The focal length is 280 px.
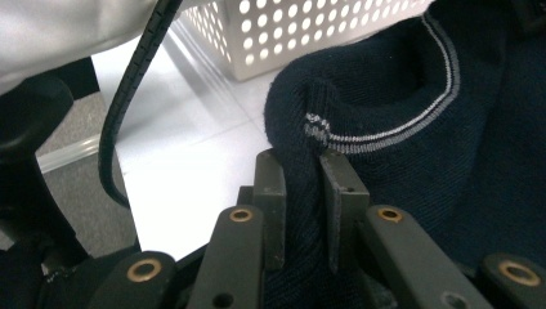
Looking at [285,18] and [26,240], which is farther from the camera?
[26,240]

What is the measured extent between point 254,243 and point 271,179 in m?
0.029

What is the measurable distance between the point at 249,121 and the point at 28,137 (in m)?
0.167

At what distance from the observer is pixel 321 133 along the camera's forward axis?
120 mm

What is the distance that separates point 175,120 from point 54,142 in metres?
1.187

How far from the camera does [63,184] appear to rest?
1.000 metres

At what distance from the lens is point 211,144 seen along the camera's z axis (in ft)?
0.724

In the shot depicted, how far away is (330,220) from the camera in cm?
8.4

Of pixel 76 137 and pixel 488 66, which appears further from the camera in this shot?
pixel 76 137

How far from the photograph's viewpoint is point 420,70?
18.6 centimetres

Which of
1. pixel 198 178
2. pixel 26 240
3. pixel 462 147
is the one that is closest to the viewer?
pixel 462 147

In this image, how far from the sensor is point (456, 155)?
16.6 cm

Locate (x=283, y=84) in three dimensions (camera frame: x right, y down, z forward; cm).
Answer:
(0.5, -3.1, 12.6)

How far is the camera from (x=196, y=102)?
0.827 ft

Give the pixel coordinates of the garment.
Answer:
(398, 97)

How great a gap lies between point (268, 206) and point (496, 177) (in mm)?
165

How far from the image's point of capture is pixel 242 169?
0.672 feet

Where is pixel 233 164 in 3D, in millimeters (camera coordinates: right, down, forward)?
(-29, 8, 208)
